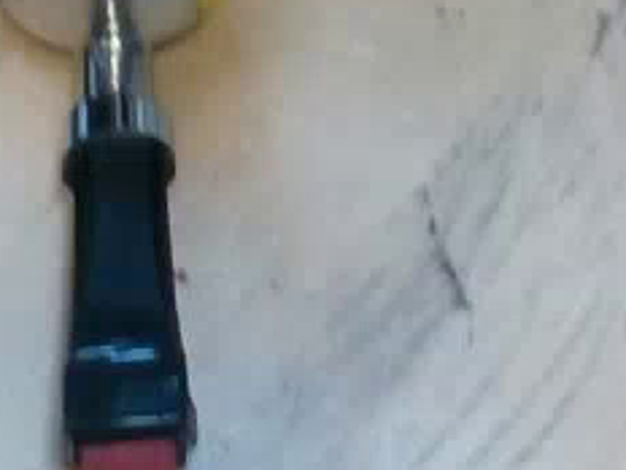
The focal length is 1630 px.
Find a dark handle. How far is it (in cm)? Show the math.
Location: (128, 393)
Opposite edges: (74, 295), (174, 295)
Apparent size = 174 - 74 = 100 px
Physical size: about 2.1 cm
Distance = focal length * physical size / apparent size = 1630 * 2.1 / 100 = 34.2 cm
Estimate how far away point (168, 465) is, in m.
0.323
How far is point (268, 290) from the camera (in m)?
0.371
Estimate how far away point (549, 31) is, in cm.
41.1
